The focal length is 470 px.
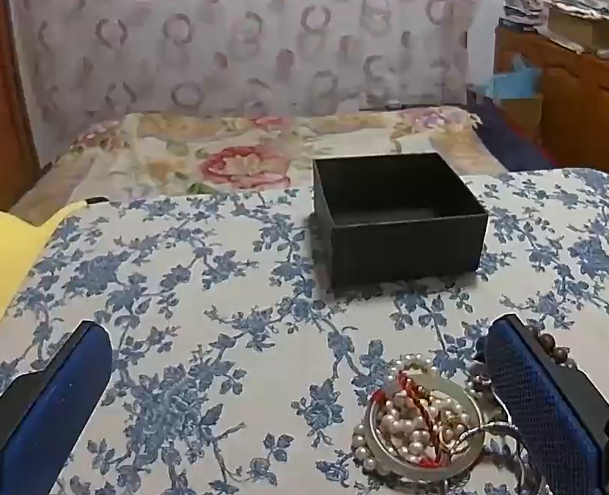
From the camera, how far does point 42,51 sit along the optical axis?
6.100ft

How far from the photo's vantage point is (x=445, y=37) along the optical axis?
2091mm

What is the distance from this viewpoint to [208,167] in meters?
1.255

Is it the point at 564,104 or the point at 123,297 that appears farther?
the point at 564,104

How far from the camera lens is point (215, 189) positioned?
3.682 feet

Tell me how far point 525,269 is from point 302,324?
202 millimetres

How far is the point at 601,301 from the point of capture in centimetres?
33.5

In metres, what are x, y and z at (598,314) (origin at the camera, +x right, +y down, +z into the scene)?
(0.237, 0.061, 0.323)

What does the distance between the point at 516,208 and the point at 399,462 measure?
0.335 meters

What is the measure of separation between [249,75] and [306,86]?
286 millimetres

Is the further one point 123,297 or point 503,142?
point 503,142

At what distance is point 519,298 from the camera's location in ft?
1.145

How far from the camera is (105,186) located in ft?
3.528

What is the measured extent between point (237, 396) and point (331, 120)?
133.4cm

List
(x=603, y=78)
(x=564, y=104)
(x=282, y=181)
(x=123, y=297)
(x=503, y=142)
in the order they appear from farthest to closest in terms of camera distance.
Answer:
(x=564, y=104)
(x=603, y=78)
(x=503, y=142)
(x=282, y=181)
(x=123, y=297)

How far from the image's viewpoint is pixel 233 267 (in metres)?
0.398

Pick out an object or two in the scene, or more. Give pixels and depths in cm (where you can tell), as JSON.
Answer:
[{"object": "bed", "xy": [270, 145], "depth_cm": 135.2}, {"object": "blue-flowered tablecloth", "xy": [224, 358], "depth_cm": 31.3}, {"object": "pearl string", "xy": [410, 422]}]

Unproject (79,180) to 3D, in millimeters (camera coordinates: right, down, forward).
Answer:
(-583, -162, 1100)
